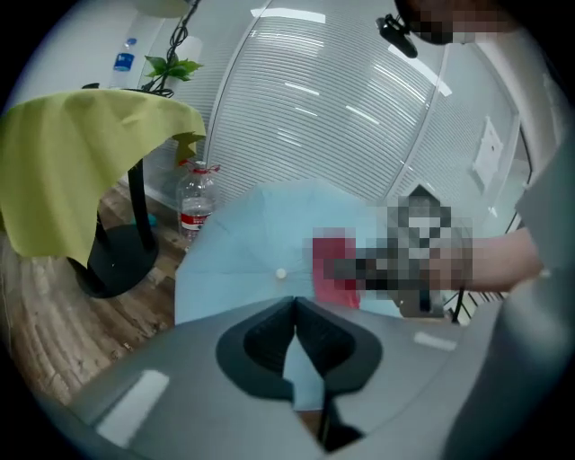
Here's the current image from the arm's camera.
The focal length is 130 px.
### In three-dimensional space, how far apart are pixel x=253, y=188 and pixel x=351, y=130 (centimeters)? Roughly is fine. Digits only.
60

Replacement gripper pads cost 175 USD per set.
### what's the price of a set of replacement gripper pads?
175 USD per set

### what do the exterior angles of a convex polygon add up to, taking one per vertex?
They always add up to 360 degrees.

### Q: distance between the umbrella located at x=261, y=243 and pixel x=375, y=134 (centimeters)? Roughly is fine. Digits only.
81

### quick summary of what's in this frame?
A fisheye gripper view of an indoor space with an open light blue umbrella, a cloth-covered table on the left, and a person's arm reaching in from the right near a pixelated area.

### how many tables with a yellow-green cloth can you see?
There is one table with a yellow-green cloth.

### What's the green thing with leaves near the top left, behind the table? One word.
Plant

